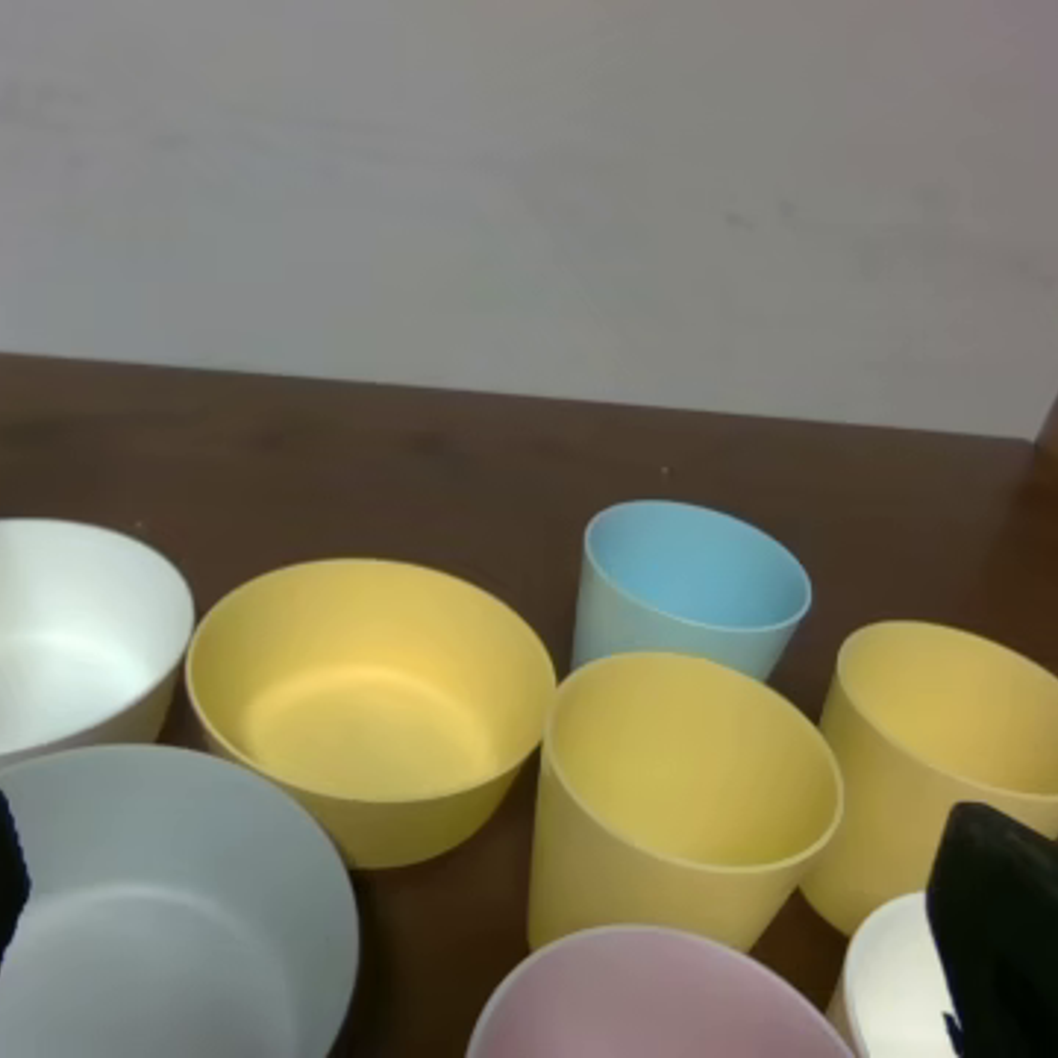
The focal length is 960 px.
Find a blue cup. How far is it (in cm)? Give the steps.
Location: (695, 586)
Edge pixels: (584, 581), (810, 595)
Apparent size = sqrt((810 - 584)^2 + (595 - 581)^2) = 226 px
True size: about 7.5 cm
Distance = focal length * true size / apparent size = 960 * 7.5 / 226 = 31.9 cm
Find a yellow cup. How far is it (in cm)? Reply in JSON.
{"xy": [689, 797], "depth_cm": 28.3}
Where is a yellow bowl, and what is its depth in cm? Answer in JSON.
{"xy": [368, 674], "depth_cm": 36.5}
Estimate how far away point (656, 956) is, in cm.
19.1
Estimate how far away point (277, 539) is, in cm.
44.4
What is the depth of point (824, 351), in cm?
62.4
